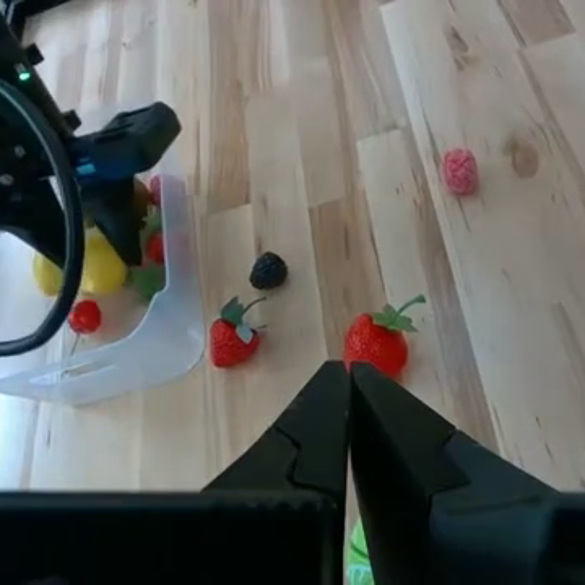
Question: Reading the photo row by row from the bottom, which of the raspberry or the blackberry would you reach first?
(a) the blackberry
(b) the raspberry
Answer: a

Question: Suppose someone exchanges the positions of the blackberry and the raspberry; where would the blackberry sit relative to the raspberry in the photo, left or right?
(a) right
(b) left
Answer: a

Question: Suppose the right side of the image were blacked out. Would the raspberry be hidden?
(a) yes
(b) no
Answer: a

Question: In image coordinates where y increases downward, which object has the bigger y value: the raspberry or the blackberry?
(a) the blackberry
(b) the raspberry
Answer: a

